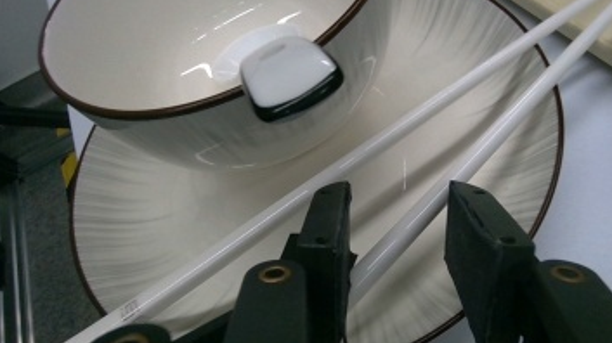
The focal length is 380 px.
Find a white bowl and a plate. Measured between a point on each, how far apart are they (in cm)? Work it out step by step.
White bowl: at (137, 40), depth ≈ 14.2 cm
Plate: at (155, 210), depth ≈ 15.5 cm
Difference across the image ≈ 6.5 cm
Depth difference = 15.5 - 14.2 = 1.3 cm
Total distance = √(difference across the image² + depth difference²) = √(6.5² + 1.3²) = 6.6 cm
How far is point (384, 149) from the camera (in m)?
0.154
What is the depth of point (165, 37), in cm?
15.0
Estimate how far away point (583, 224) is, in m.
0.131
